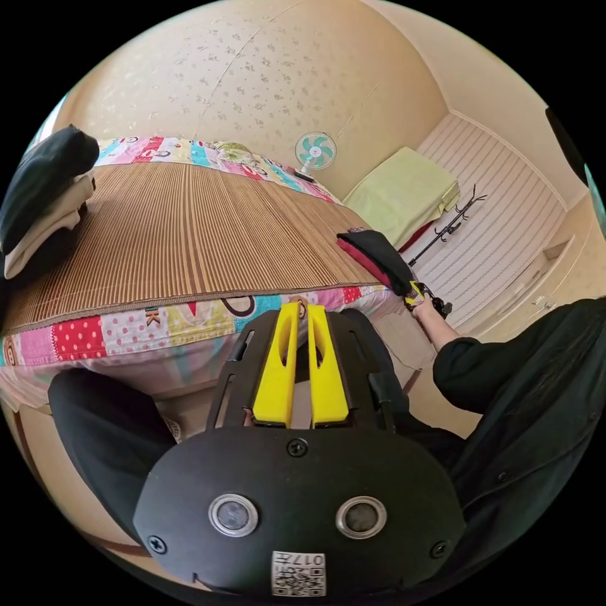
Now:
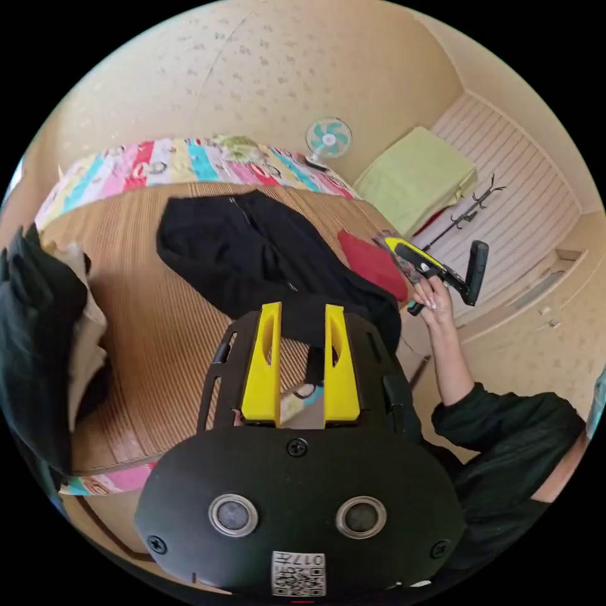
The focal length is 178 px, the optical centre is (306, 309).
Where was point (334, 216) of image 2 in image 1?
[310, 207]
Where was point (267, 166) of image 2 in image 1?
[256, 168]
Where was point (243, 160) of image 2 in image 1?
[236, 161]
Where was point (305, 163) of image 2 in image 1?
[294, 174]
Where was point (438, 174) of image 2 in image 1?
[422, 189]
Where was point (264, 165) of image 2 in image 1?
[254, 167]
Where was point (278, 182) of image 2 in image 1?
[262, 178]
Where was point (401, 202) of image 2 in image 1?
[386, 217]
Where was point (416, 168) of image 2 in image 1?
[401, 185]
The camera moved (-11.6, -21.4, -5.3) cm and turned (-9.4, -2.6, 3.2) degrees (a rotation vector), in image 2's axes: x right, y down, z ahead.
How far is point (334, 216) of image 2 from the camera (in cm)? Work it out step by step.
Same point in image 1: (310, 207)
Lens distortion: too large to triangulate
Depth by eye ≈ 81.9 cm
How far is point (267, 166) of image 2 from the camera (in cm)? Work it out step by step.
Same point in image 1: (256, 168)
Lens distortion: too large to triangulate
Depth by eye ≈ 87.0 cm
